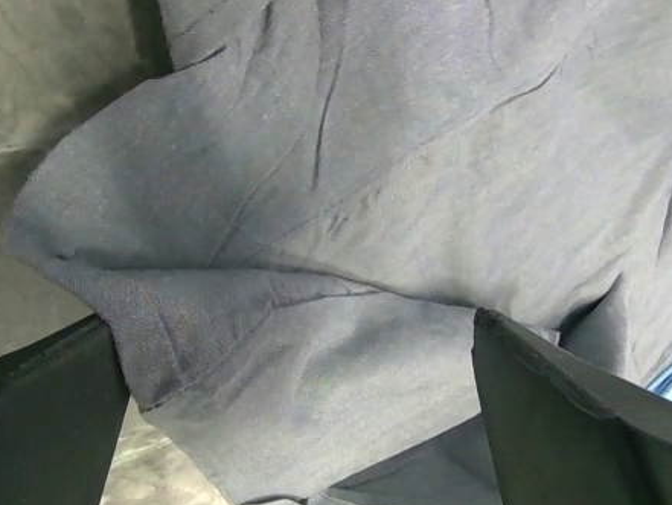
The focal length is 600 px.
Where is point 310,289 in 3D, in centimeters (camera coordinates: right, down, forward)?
(-0.9, 1.3, 20.9)

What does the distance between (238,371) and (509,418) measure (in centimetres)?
9.1

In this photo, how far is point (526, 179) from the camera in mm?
272

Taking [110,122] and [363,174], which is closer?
[110,122]

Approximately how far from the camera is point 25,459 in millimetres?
94

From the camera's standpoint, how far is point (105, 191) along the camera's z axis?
0.489ft

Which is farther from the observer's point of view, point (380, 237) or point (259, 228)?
point (380, 237)

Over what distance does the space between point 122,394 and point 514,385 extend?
0.09 meters

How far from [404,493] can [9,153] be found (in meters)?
0.24

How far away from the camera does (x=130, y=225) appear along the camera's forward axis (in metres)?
0.16

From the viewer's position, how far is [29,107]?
0.444 ft

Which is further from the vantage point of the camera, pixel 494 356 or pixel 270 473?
pixel 270 473

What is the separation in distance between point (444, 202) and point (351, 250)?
4.7 centimetres

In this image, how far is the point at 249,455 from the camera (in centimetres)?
20.6

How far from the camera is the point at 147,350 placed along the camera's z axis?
15.6cm

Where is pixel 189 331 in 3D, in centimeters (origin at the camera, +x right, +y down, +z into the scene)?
(-4.1, 2.2, 16.6)

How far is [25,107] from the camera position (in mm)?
135

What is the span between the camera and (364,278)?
0.778 feet

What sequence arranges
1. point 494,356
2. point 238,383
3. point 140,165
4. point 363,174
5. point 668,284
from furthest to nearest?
point 668,284, point 363,174, point 238,383, point 140,165, point 494,356

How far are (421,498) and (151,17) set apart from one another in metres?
0.26

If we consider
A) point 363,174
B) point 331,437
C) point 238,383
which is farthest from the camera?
point 331,437

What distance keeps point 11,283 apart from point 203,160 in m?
0.06

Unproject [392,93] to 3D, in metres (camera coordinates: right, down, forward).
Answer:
(0.018, -0.051, 0.190)
